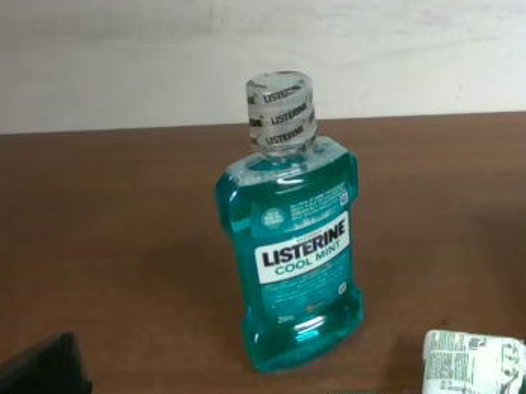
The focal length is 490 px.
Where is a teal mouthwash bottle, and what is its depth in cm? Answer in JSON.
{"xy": [286, 190], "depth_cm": 23.8}
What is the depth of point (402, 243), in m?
0.398
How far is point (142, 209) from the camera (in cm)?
46.4
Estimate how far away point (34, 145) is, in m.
0.606
